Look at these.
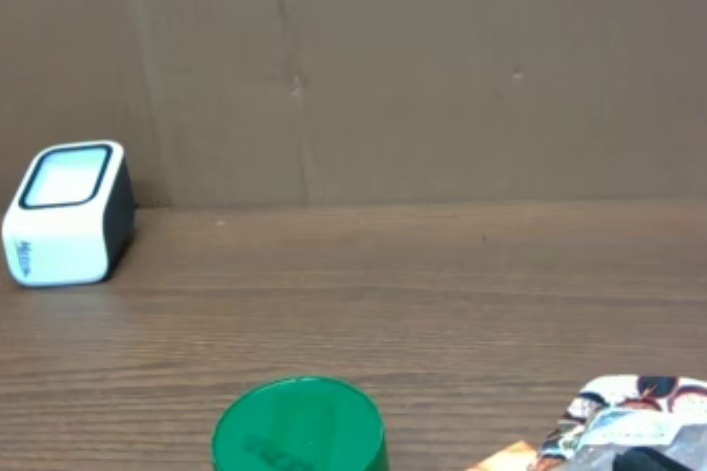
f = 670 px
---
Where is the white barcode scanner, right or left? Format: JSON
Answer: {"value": "left"}
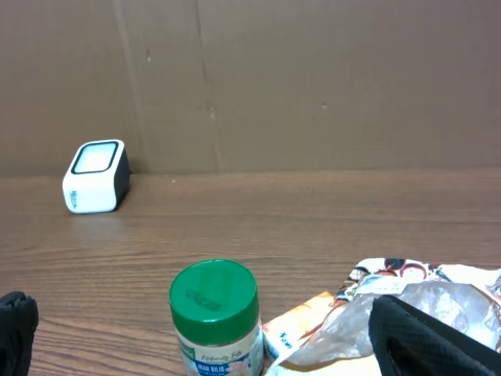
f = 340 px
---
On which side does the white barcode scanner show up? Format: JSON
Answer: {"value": "left"}
